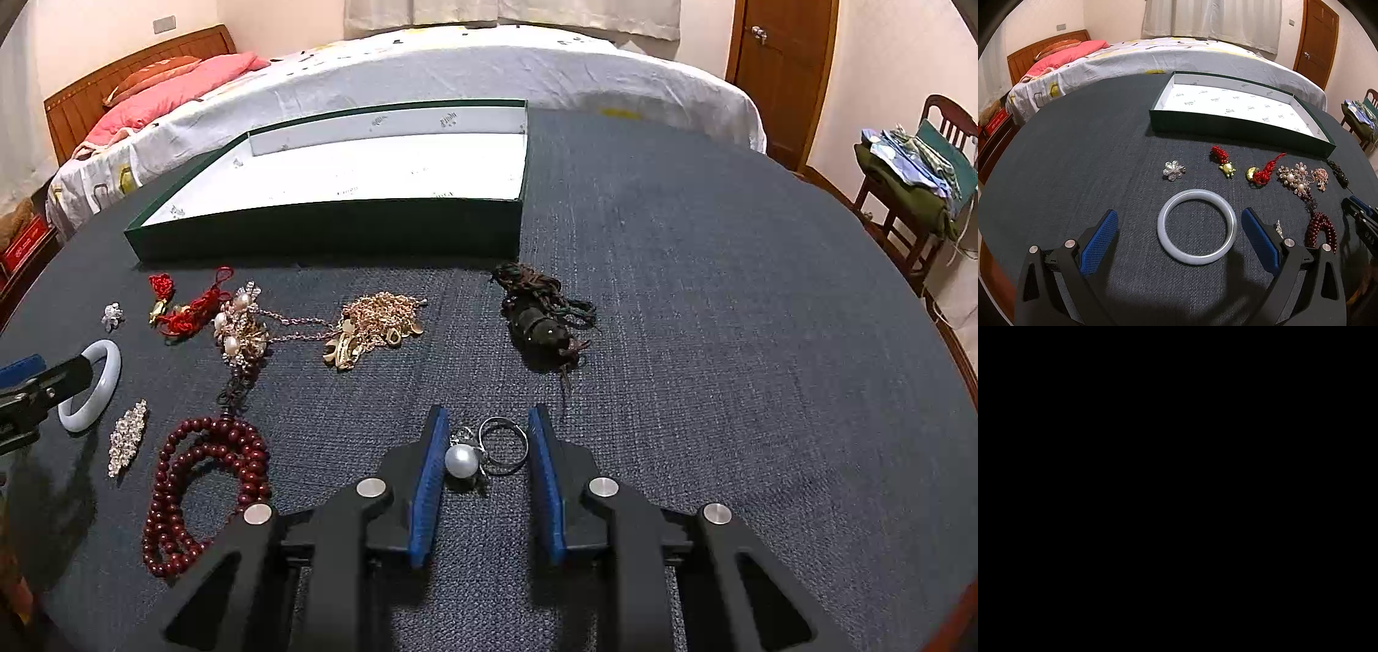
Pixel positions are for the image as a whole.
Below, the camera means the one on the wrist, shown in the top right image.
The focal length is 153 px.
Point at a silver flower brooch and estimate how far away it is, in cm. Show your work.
Pixel: (1173, 170)
Endpoints: (1165, 163), (1180, 177)
Size in pixels = √((1180 − 1165)² + (177 − 163)²) = 21 px
Actual size ≈ 2.2 cm
Depth = focal length × actual size / size in pixels = 153 × 2.2 / 21 = 16.0 cm
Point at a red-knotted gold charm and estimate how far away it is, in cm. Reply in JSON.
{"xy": [1224, 160], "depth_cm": 17.0}
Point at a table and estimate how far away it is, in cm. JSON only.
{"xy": [1078, 156], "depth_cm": 18.2}
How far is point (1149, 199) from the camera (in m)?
0.144
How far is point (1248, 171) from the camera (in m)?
0.161
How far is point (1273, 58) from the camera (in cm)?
134.1
